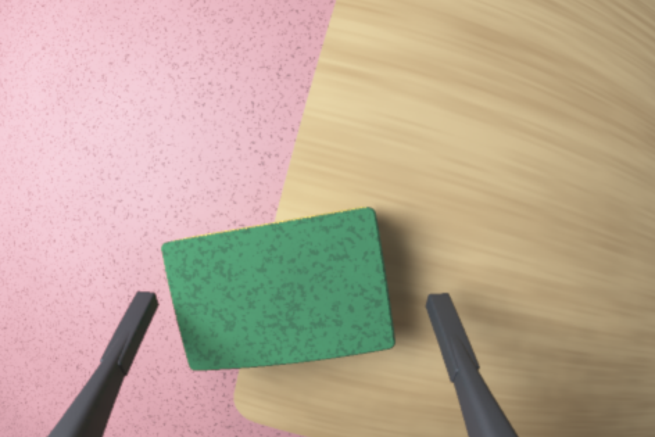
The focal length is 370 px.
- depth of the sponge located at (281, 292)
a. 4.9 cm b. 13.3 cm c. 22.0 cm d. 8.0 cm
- b. 13.3 cm
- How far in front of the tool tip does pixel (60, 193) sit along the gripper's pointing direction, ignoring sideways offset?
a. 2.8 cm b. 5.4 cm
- b. 5.4 cm
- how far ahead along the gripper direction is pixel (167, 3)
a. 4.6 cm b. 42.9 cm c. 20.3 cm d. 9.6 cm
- d. 9.6 cm
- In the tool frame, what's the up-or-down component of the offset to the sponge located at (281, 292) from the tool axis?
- 0.5 cm up
